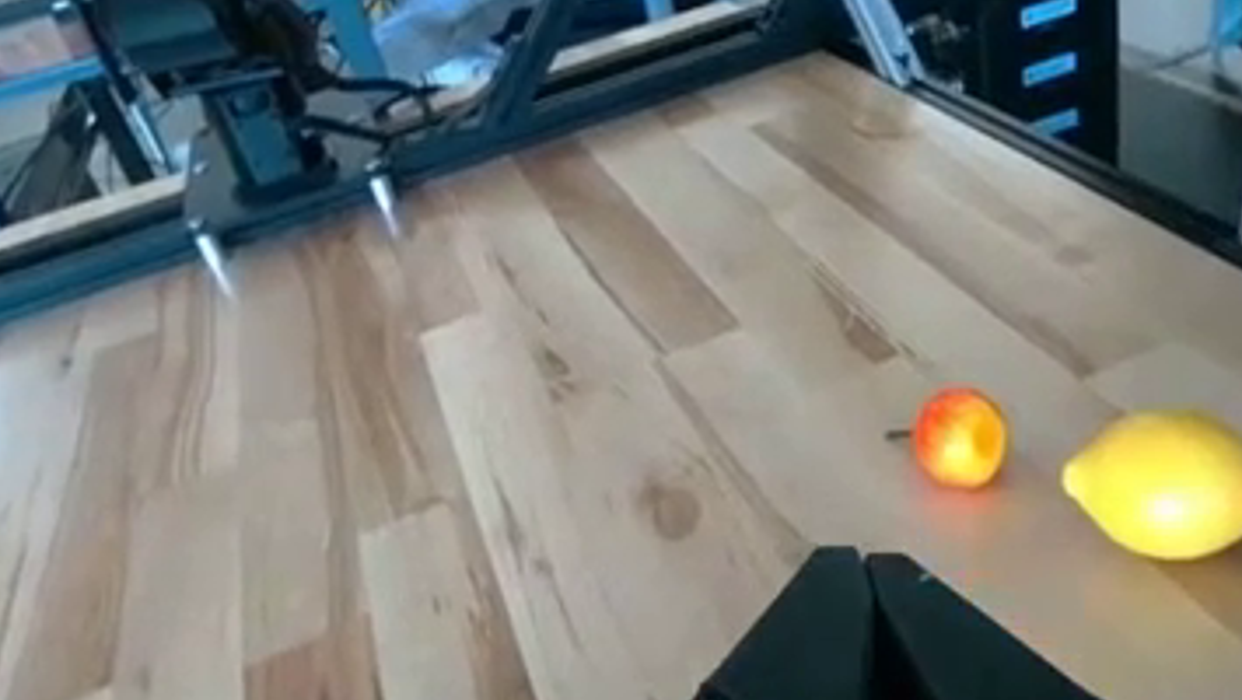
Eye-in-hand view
1. I'm wondering whether the small orange fruit near (963, 421) is less wide than 6 centimeters.
1. No
2. Yes
2.
2. How much is the width of the lemon near (1173, 484)?
1. 5 centimeters
2. 2 centimeters
1.
3. Determine the distance from the small orange fruit near (963, 421) to the lemon near (1173, 484).
1. 4 centimeters
2. 16 centimeters
3. 8 centimeters
3.
4. Say the depth of the small orange fruit near (963, 421).
1. 63 centimeters
2. 22 centimeters
3. 37 centimeters
3.
5. Depth to the lemon near (1173, 484), please.
1. 15 centimeters
2. 68 centimeters
3. 7 centimeters
4. 32 centimeters
4.
